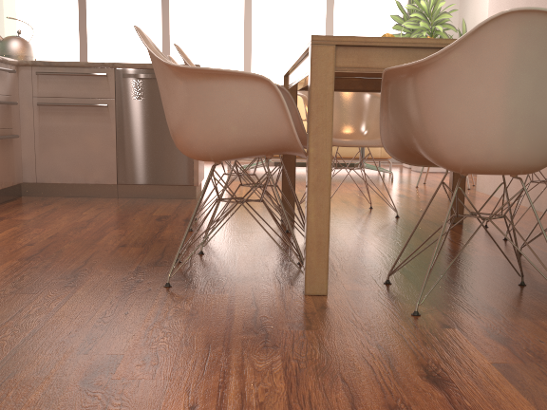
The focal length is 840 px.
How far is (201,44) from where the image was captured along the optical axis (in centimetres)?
1077

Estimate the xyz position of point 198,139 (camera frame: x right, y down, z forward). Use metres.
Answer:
(-0.25, -0.21, 2.81)

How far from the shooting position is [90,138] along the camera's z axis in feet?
18.9

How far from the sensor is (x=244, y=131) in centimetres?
277

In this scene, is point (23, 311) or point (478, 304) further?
point (478, 304)

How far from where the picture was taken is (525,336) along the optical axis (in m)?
2.23

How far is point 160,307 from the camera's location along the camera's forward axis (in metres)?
2.49

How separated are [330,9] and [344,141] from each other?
6230 millimetres

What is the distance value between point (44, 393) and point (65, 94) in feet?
14.1

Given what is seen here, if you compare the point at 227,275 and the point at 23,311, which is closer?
the point at 23,311

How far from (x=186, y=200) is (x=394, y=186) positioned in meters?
2.30

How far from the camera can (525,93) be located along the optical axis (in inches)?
92.9

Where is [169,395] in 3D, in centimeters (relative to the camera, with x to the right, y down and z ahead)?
(-21, 39, 169)

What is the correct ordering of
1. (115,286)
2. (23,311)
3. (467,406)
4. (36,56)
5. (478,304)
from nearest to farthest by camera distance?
1. (467,406)
2. (23,311)
3. (478,304)
4. (115,286)
5. (36,56)

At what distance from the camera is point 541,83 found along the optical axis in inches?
92.8

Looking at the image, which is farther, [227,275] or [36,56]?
[36,56]

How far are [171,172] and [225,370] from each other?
4.02 m

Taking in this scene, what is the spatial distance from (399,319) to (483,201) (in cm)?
388

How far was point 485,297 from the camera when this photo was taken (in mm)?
2724

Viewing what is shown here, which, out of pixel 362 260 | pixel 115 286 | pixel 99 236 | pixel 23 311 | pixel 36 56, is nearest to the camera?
pixel 23 311

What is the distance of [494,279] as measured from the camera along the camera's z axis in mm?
3047

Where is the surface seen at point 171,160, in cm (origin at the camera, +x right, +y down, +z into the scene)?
(-69, -29, 579)

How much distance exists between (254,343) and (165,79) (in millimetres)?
1082
